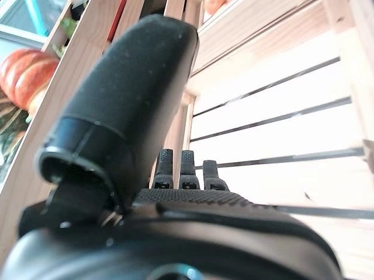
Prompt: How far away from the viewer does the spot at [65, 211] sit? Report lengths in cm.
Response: Its depth is about 5.2 centimeters.

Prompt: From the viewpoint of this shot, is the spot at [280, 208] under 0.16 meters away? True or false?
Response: false

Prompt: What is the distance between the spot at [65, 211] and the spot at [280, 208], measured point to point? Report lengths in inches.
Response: 12.1 inches

